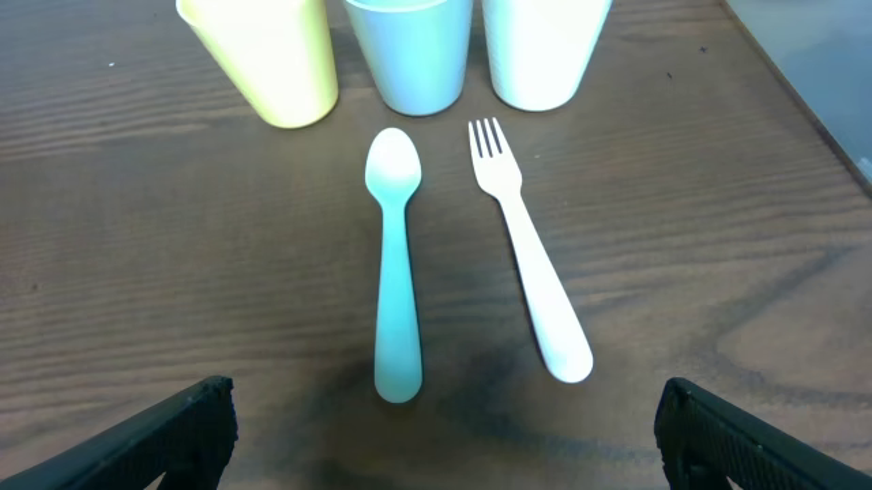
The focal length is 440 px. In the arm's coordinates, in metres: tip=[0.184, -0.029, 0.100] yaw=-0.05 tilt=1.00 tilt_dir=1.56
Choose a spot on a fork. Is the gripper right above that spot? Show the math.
Fork: pixel (530, 259)
Going straight down, the gripper lands at: (453, 456)
Gap right in the image ≈ 0.040 m
Gap up in the image ≈ 0.092 m
Image right, in the arm's axes = (cos(yaw), sin(yaw)) = (cos(-0.05), sin(-0.05)) = (0.999, -0.050)
Image up, in the arm's axes = (-sin(yaw), cos(yaw)) = (0.050, 0.999)
Move = gap right × image right + gap up × image up = 0.040 × (0.999, -0.050) + 0.092 × (0.050, 0.999) = (0.045, 0.090) m
New position = tip + move = (0.184, -0.029) + (0.045, 0.090) = (0.229, 0.061) m
Length of the move = √(0.045² + 0.090²) = 0.101 m
Lined up (within 0.02 m)? 0.101 ≥ 0.02, so no
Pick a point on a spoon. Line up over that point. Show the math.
Spoon: pixel (395, 272)
Going straight down, the gripper lands at: (453, 456)
Gap right in the image ≈ -0.029 m
Gap up in the image ≈ 0.088 m
Image right, in the arm's axes = (cos(yaw), sin(yaw)) = (cos(-0.05), sin(-0.05)) = (0.999, -0.050)
Image up, in the arm's axes = (-sin(yaw), cos(yaw)) = (0.050, 0.999)
Move = gap right × image right + gap up × image up = -0.029 × (0.999, -0.050) + 0.088 × (0.050, 0.999) = (-0.025, 0.089) m
New position = tip + move = (0.184, -0.029) + (-0.025, 0.089) = (0.159, 0.060) m
Length of the move = √((-0.025)² + 0.089²) = 0.092 m
Lined up before moving (within 0.02 m)? 0.092 ≥ 0.02, so no
